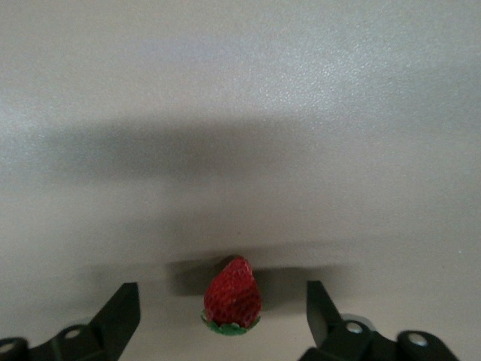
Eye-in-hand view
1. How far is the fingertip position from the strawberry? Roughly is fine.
0.02 meters
